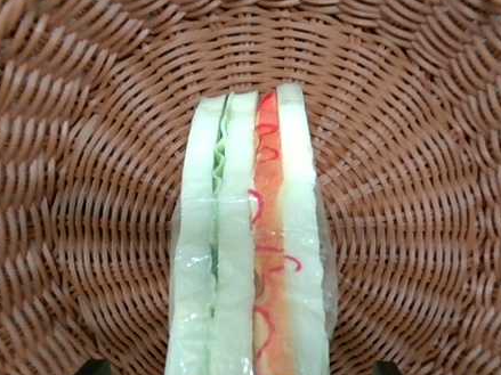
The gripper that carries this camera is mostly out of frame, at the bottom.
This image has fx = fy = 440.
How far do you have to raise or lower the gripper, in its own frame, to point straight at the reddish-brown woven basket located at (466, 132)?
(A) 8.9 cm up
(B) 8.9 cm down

A

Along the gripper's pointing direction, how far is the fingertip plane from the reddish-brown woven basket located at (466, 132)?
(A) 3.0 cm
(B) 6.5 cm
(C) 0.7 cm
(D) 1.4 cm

B

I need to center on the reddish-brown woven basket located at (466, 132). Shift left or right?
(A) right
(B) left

A

